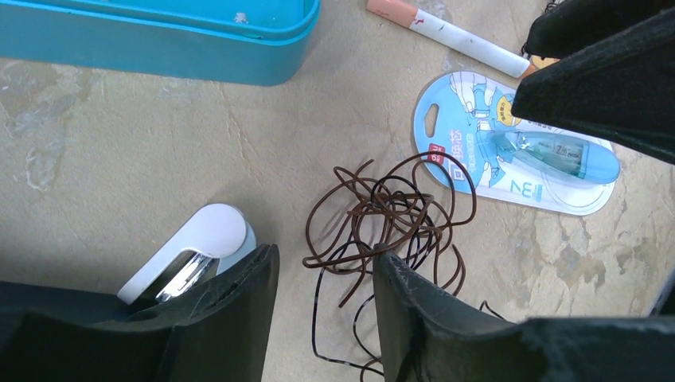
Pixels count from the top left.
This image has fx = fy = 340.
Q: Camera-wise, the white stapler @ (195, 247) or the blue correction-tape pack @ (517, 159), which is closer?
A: The white stapler is nearer the lens.
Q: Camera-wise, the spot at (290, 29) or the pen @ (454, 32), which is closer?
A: The spot at (290, 29) is nearer the lens.
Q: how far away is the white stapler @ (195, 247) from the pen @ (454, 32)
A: Roughly 19.7 cm.
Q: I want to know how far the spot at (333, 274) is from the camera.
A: Around 20.2 cm.
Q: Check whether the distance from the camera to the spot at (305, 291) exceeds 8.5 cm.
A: yes
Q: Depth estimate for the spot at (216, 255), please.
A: The camera is 16.0 cm from the spot at (216, 255).
